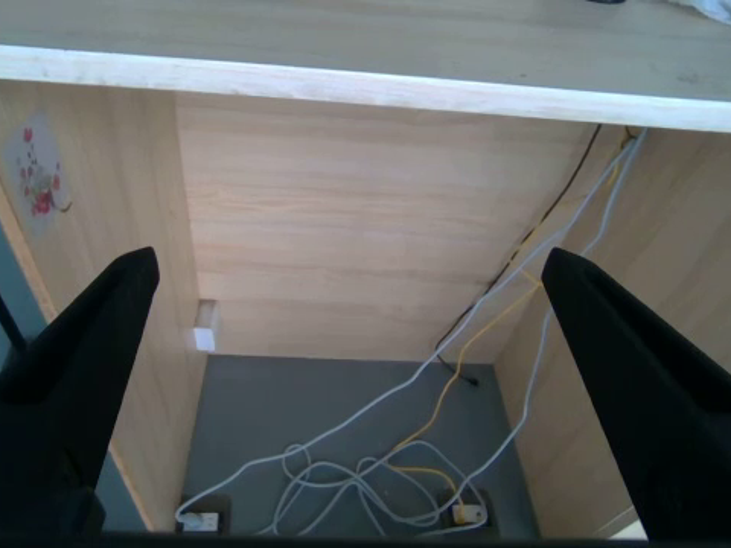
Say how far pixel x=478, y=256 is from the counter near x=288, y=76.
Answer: ~0.899 m.
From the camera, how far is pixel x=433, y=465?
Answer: ~1.184 m.
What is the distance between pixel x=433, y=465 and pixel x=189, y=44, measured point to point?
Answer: ~1.099 m.
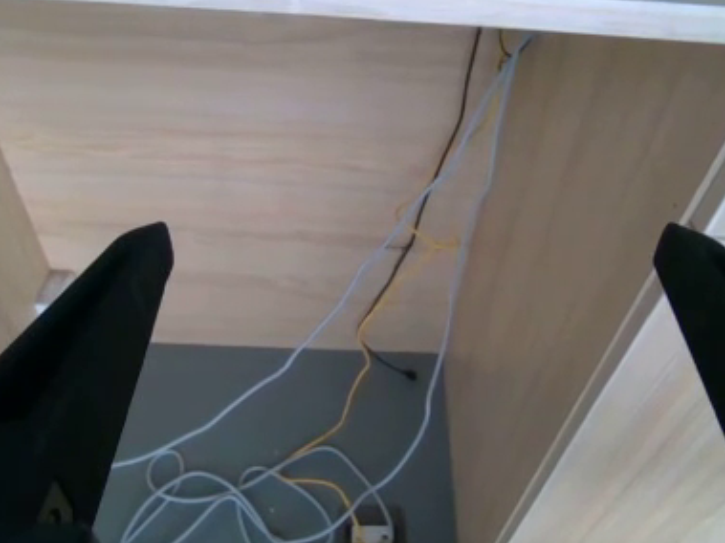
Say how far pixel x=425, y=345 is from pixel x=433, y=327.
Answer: ~0.057 m.
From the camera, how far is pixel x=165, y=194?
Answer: ~1.070 m.
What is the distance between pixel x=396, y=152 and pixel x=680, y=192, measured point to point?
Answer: ~0.594 m.
